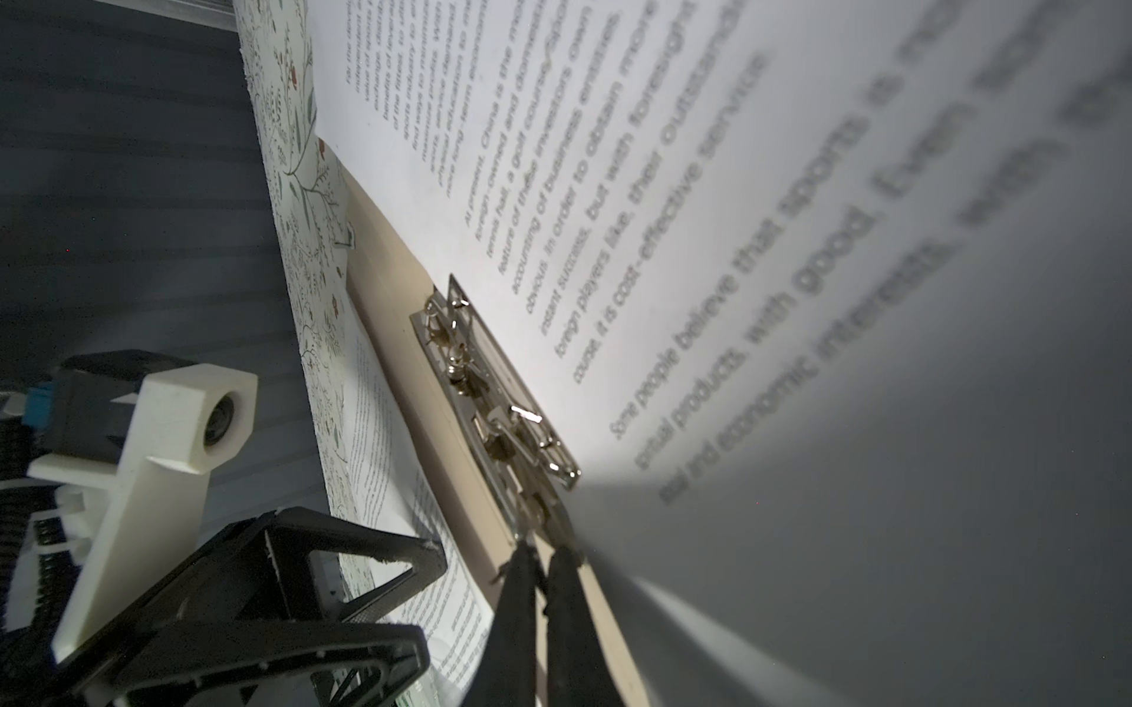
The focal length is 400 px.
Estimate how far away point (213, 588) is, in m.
0.146
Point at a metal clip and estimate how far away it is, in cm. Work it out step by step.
Location: (520, 452)
Opposite edges: (436, 291), (569, 547)
Apparent span = √((569 - 436)² + (547 - 291)²) = 288 px
Real span ≈ 8.5 cm
Distance = focal length · real span / apparent span = 400 · 8.5 / 288 = 11.8 cm
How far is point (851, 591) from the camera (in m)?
0.054
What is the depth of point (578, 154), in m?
0.073
